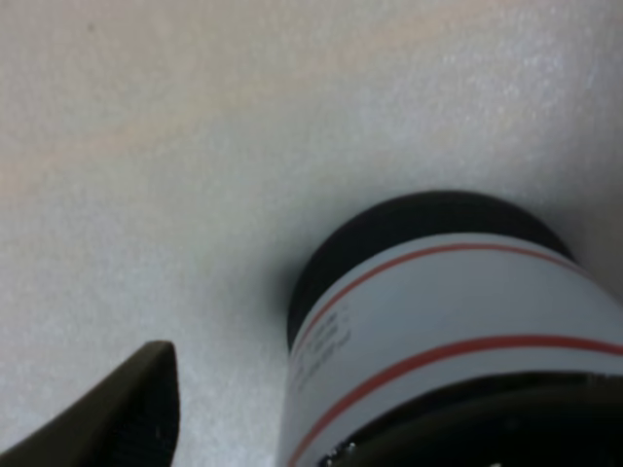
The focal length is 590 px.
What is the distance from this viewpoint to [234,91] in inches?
5.88

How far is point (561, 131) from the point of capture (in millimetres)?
149

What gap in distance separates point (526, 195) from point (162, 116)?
0.096 m

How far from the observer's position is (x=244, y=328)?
173 millimetres

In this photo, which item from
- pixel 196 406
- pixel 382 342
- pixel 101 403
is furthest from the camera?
pixel 196 406

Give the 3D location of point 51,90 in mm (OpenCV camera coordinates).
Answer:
(-66, -35, 152)

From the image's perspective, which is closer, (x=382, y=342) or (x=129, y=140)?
(x=382, y=342)

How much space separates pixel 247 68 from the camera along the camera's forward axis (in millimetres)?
147

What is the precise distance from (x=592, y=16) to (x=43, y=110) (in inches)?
5.37

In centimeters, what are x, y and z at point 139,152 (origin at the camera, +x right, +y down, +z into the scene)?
(-4.5, -2.0, 15.6)

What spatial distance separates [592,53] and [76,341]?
159mm

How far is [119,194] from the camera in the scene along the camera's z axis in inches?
6.31

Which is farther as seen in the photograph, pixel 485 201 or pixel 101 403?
pixel 485 201

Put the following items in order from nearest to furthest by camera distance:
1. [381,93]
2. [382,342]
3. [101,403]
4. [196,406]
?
[101,403] → [382,342] → [381,93] → [196,406]

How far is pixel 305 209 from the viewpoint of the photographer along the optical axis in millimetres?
159

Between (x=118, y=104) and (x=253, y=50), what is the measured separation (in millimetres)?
38

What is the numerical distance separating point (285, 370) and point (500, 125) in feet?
0.301

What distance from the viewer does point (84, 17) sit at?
0.145 meters

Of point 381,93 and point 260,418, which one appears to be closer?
point 381,93

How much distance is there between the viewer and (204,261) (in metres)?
0.166

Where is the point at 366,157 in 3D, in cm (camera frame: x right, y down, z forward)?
(1.5, -1.9, 15.3)

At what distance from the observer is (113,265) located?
6.60 inches
